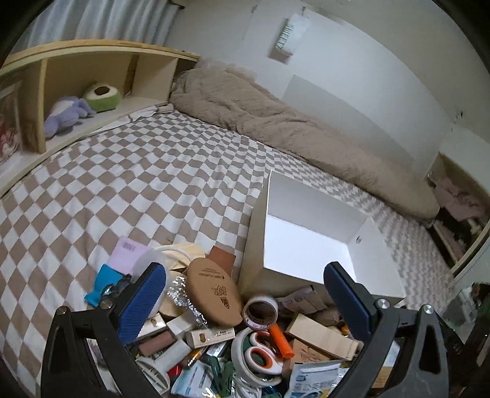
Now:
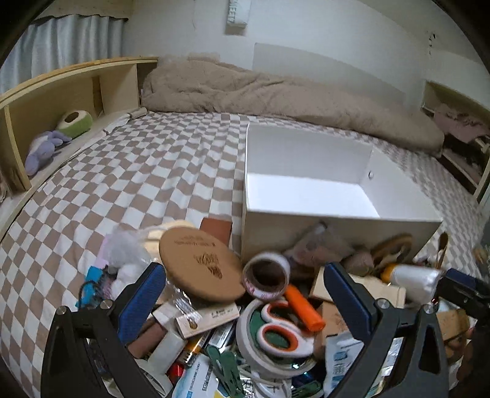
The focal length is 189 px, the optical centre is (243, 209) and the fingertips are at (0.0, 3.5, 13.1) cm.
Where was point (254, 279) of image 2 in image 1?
[248, 312]
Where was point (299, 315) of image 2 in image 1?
[277, 344]
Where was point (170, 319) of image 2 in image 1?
[182, 331]
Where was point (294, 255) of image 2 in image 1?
[283, 301]
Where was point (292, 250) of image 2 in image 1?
[283, 298]
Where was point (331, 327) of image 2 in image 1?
[297, 357]
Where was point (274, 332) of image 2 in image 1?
[256, 353]
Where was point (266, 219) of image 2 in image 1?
[271, 274]
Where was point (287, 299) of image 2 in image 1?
[269, 331]
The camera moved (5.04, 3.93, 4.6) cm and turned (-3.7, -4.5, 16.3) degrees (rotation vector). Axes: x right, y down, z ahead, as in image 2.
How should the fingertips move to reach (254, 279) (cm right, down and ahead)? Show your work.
In image 1: (248, 312)
Lens distortion: too large to triangulate
Depth ~ 18.7 cm
Right of the camera ~ 1.2 cm
Down from the camera ~ 7.3 cm
Offset = (right, down, depth) - fingertips = (1.2, 7.3, 18.7) - (0.0, 3.5, 13.1) = (1.2, 3.8, 5.6) cm
Would closing now pinch that exact spot? no
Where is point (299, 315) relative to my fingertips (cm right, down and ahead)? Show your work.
In image 1: (277, 344)
Lens distortion: too large to triangulate
Depth ~ 15.0 cm
Right of the camera ~ 5.2 cm
Down from the camera ~ 9.8 cm
Offset = (right, down, depth) - fingertips = (5.2, 9.8, 15.0) - (0.0, 3.5, 13.1) = (5.2, 6.3, 1.9) cm
Would closing now pinch that exact spot? no
